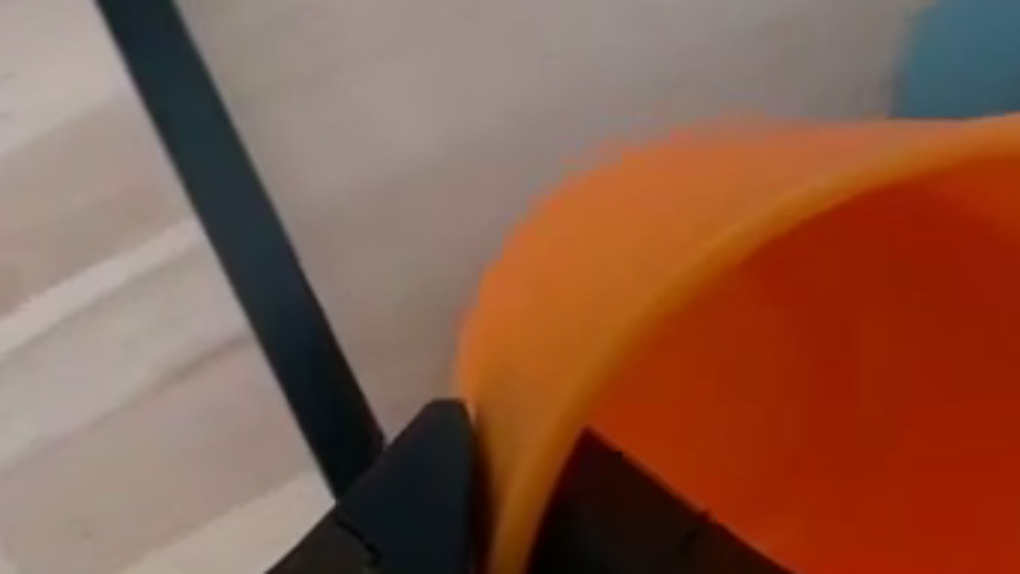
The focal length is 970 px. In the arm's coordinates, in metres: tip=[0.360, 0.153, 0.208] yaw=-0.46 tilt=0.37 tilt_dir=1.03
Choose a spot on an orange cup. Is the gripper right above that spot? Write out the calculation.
Orange cup: pixel (1003, 476)
Going straight down, the gripper lands at: (406, 354)
Offset right in the picture ≈ 0.072 m
Offset up in the picture ≈ -0.007 m
Picture right, in the arm's axes = (cos(yaw), sin(yaw)) = (cos(-0.46), sin(-0.46)) = (0.896, -0.444)
Picture up, in the arm's axes = (-sin(yaw), cos(yaw)) = (0.444, 0.896)
Move = offset right · picture right + offset up · picture up = 0.072 · (0.896, -0.444) + (-0.007) · (0.444, 0.896) = (0.061, -0.038) m
Target = tip + move = (0.360, 0.153) + (0.061, -0.038) = (0.421, 0.115) m
Length of the move = √(0.061² + (-0.038)²) = 0.072 m
Lined up (within 0.02 m)? 0.072 ≥ 0.02, so no
